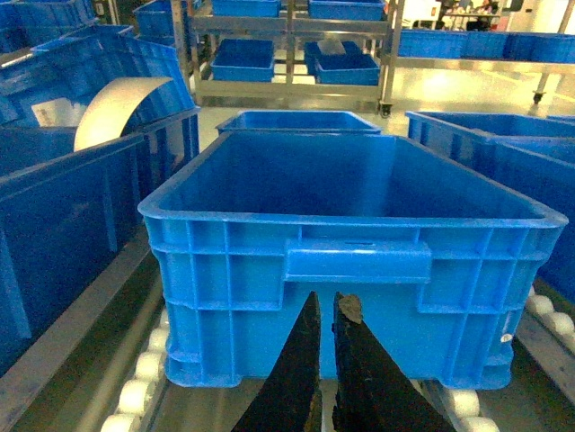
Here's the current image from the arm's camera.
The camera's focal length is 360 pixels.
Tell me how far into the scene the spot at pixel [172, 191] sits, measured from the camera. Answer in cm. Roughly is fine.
30
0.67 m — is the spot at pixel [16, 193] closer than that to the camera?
Yes.
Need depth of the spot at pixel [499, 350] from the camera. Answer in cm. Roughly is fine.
31
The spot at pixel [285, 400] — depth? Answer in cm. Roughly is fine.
6
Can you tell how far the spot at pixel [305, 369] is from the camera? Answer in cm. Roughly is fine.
7
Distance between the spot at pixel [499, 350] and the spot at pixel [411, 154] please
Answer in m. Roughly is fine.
0.34
